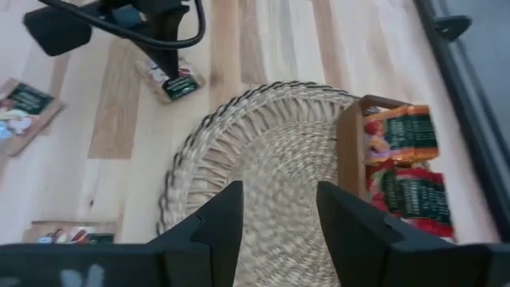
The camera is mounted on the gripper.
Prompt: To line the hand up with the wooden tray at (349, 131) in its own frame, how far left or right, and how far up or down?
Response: right: 10.7 centimeters; down: 4.2 centimeters

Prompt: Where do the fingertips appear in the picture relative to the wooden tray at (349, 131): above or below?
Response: below

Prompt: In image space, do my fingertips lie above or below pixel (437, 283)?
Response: above

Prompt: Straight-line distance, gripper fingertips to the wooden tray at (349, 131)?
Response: approx. 24.2 centimeters

